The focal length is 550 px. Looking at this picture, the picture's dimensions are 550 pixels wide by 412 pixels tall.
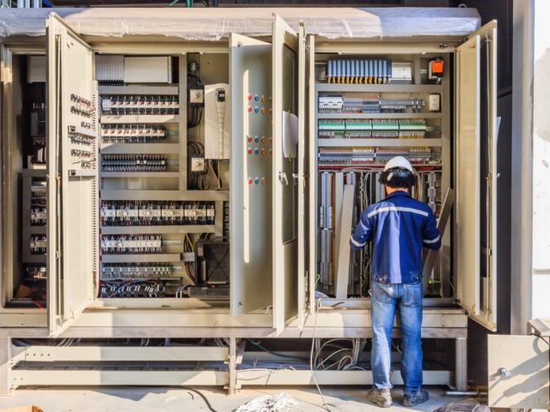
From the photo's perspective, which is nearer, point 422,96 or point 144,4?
point 422,96

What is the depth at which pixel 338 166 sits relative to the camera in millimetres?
3750

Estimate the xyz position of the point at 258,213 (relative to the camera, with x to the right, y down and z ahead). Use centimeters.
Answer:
(-9, 4, 313)

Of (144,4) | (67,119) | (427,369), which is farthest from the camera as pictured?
(144,4)

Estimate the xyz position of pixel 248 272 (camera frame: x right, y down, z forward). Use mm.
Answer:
(-146, 372, 3083)

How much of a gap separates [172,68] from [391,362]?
2458 millimetres

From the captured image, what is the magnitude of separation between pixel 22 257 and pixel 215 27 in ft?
6.14

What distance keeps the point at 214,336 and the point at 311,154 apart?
125cm

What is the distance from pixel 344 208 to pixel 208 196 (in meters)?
0.92

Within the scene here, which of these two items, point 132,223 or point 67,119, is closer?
point 67,119

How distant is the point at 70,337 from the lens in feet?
11.1

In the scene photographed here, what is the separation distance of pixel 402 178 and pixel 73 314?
6.67ft

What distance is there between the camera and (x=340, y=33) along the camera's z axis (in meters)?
3.25

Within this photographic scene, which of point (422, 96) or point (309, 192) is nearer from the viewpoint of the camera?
point (309, 192)

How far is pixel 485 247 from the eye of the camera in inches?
125

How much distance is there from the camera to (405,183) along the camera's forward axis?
3.26 meters

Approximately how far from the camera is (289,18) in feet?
10.7

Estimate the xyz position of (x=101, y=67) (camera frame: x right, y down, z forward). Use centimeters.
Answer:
(-114, -91, 363)

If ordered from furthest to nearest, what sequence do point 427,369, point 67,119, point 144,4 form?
point 144,4 > point 427,369 > point 67,119

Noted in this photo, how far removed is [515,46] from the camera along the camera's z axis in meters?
3.06

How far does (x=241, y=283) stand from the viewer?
3.05 m

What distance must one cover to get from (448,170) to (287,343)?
5.27ft

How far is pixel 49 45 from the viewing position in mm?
2812
